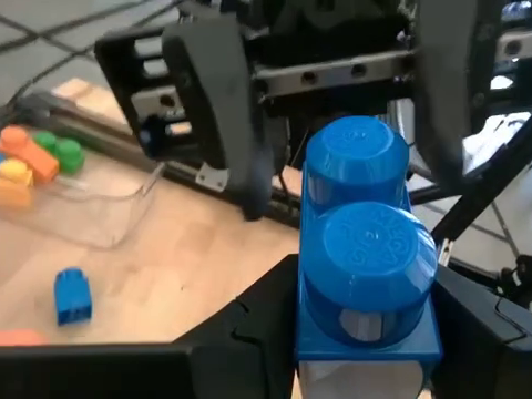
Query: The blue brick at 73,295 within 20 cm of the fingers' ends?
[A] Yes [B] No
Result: B
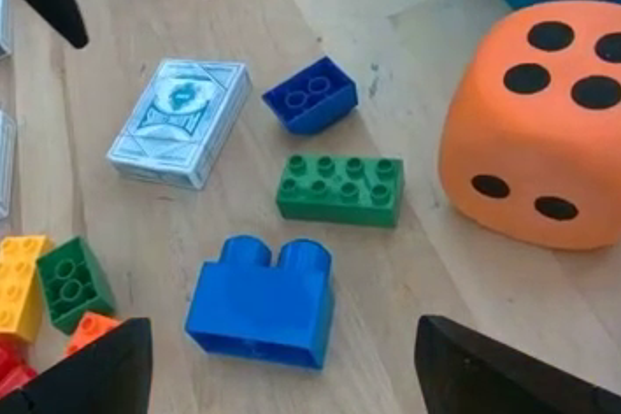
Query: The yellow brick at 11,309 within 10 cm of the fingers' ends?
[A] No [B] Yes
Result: A
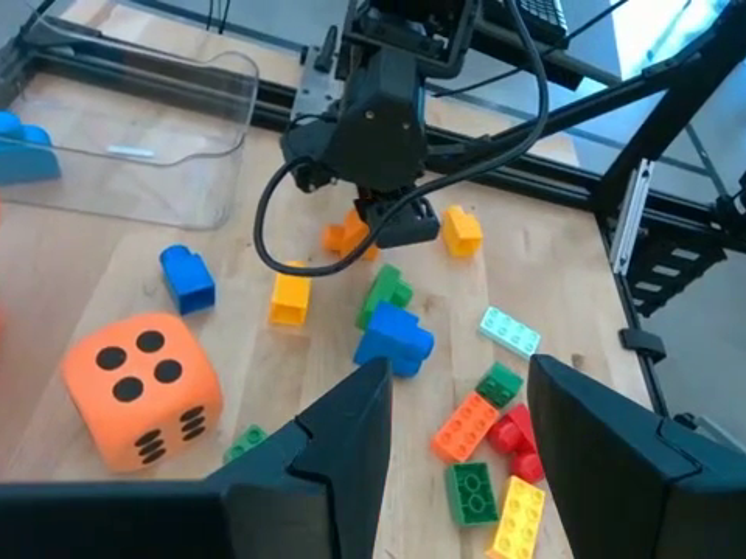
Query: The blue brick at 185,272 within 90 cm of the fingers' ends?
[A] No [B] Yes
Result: B
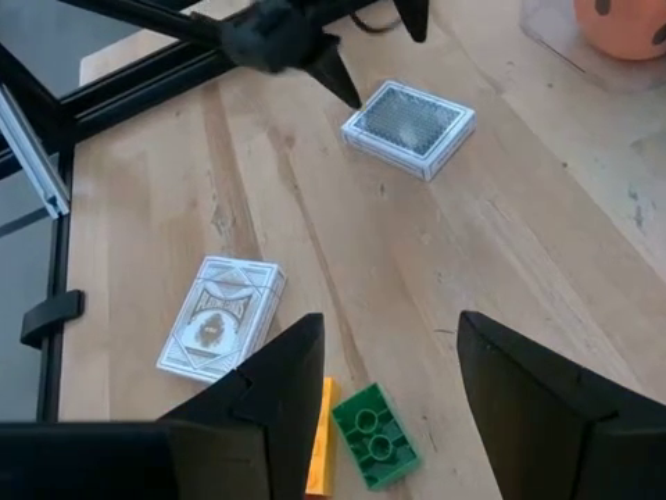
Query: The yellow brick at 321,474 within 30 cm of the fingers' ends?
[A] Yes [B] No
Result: A
